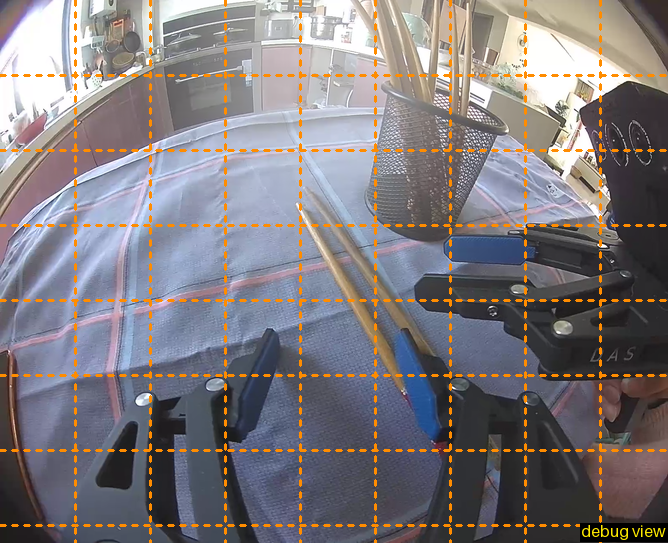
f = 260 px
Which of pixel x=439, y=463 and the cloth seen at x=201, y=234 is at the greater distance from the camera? the cloth seen at x=201, y=234
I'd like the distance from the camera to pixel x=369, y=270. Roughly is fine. approx. 6 in
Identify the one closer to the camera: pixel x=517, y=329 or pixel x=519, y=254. pixel x=517, y=329
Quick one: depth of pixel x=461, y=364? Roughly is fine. approx. 5 in
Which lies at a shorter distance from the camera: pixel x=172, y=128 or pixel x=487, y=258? pixel x=487, y=258
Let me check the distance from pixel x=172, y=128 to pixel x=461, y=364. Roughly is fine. approx. 96 in
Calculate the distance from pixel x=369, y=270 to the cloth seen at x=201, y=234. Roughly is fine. approx. 5 in
